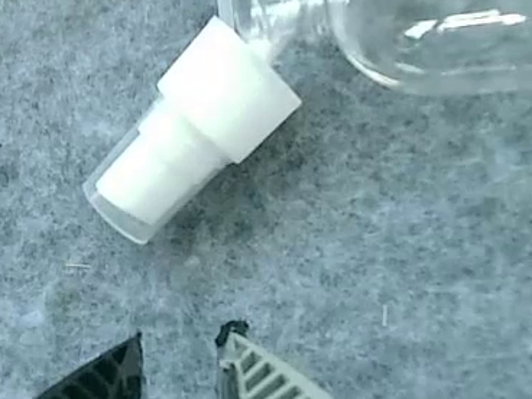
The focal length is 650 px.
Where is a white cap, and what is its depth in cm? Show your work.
Location: (220, 104)
Opposite edges: (103, 215), (260, 58)
Apparent size = sqrt((260 - 103)**2 + (215 - 58)**2) = 222 px
True size ~ 4.1 cm
Depth = focal length * true size / apparent size = 650 * 4.1 / 222 = 12.0 cm
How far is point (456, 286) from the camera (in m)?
0.120
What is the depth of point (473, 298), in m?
0.119
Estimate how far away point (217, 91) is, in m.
0.115
